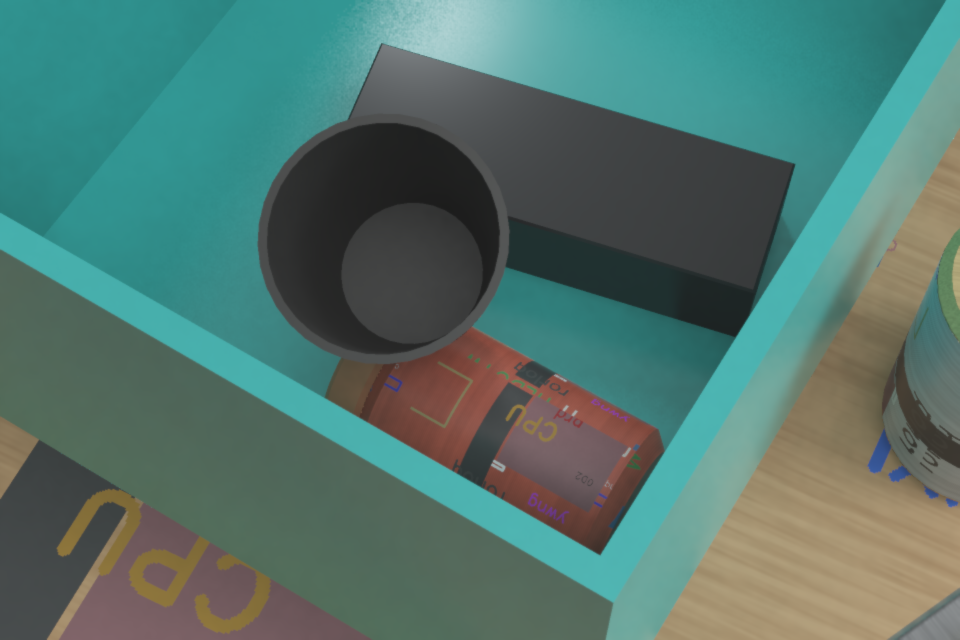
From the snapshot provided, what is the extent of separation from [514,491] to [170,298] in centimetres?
17.6

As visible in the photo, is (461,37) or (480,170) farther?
(461,37)

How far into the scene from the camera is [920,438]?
2.468 ft

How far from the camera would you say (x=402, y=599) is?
0.69 m

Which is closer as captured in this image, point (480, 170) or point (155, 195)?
point (480, 170)

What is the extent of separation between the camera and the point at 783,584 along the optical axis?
76.0cm

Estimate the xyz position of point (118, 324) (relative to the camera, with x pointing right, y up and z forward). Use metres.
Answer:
(-0.110, -0.001, 0.621)

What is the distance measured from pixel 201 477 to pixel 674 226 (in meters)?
0.21

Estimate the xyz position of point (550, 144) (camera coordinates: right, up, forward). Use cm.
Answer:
(2.7, 6.8, 79.6)

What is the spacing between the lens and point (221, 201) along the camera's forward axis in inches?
32.61

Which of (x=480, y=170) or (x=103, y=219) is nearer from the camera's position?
(x=480, y=170)

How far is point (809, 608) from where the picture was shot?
0.76 m

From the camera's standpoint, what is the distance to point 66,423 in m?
0.74

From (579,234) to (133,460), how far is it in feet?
0.61

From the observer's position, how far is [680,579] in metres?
0.73

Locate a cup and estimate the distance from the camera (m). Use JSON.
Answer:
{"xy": [383, 238], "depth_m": 0.731}

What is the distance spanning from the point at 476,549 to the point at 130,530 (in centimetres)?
20.7

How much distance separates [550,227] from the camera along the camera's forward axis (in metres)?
0.78
